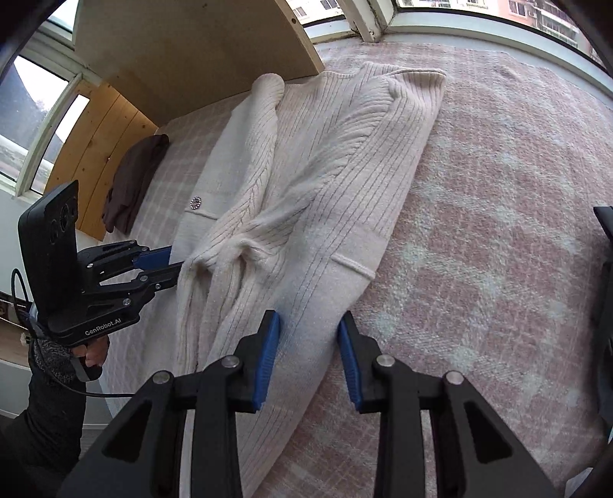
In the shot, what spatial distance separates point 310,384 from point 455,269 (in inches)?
3.86

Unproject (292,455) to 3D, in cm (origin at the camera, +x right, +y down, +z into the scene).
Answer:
(-1.0, 13.9, 12.2)

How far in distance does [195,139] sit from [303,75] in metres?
0.203

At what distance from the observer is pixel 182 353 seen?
0.510ft

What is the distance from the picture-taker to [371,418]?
0.108 m

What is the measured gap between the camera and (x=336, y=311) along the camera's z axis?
0.112 m

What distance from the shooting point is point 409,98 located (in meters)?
0.119

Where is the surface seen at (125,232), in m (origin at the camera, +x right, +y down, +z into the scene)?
(-0.354, -0.045, 0.363)

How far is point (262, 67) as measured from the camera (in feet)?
0.732

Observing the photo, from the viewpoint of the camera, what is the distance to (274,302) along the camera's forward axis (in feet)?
0.415

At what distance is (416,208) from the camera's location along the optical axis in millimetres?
126

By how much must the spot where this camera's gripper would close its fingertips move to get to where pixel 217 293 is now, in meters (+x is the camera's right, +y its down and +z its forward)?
(-0.059, -0.012, 0.017)

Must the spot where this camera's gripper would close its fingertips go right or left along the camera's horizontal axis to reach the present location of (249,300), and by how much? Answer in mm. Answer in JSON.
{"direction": "left", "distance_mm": 36}

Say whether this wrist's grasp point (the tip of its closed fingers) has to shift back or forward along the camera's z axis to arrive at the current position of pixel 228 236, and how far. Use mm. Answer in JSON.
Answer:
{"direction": "forward", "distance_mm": 26}

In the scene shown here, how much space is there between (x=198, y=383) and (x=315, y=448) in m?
0.104

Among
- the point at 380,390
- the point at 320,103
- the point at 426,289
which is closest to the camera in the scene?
the point at 380,390

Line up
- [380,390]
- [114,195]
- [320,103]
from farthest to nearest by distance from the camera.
[114,195] > [320,103] > [380,390]

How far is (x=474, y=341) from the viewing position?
92 mm

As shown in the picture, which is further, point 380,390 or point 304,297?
point 304,297

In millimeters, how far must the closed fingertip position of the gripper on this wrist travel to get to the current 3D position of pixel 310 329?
17

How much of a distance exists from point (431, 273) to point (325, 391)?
0.091m

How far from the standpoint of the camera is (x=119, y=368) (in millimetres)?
301

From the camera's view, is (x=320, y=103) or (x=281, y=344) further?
(x=320, y=103)

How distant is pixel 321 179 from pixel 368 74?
0.413ft

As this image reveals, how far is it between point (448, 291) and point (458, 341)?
27 mm

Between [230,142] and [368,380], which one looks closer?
[368,380]

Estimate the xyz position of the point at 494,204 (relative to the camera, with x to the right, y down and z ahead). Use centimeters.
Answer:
(10.5, -2.9, 10.1)
